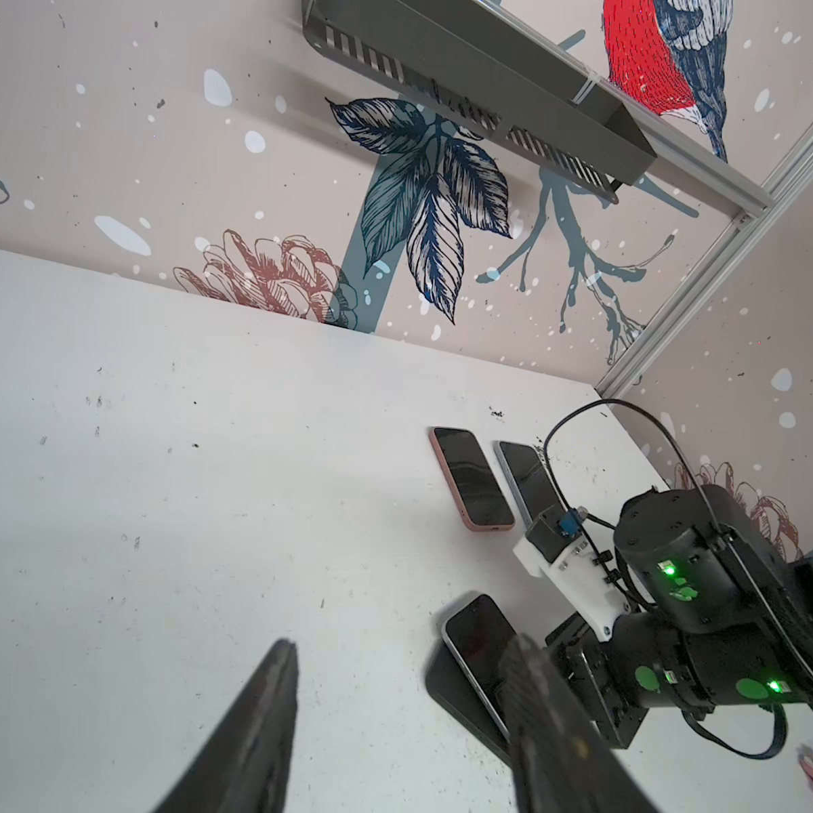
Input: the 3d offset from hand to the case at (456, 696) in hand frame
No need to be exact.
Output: About 50 mm right, 296 mm down and 176 mm forward.
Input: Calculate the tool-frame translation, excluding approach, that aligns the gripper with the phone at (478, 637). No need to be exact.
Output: The sideways and vertical offset from the gripper's axis to the phone at (478, 637) is 78 mm right and 299 mm down.
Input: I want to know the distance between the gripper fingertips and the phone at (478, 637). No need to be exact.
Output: About 385 mm from the phone at (478, 637).
